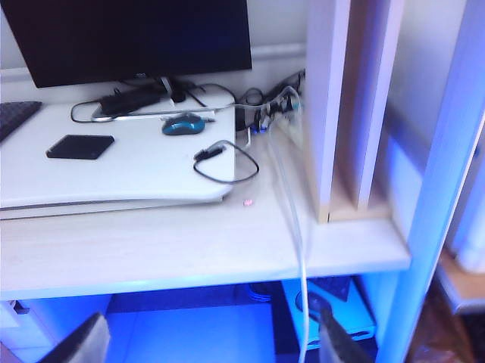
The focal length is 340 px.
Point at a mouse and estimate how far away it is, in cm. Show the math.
Location: (183, 125)
Edges: (164, 124), (204, 124)
Apparent size = 204 - 164 = 40 px
Actual size: about 8.9 cm
Depth = focal length * actual size / apparent size = 340 * 8.9 / 40 = 75.7 cm
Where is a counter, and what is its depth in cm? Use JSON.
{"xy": [190, 250], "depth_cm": 55.2}
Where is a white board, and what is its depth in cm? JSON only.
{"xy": [137, 178], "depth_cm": 63.5}
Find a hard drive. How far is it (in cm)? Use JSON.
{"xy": [79, 146], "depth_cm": 74.6}
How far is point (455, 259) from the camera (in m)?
0.547
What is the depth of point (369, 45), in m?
0.453
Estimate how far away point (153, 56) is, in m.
0.815
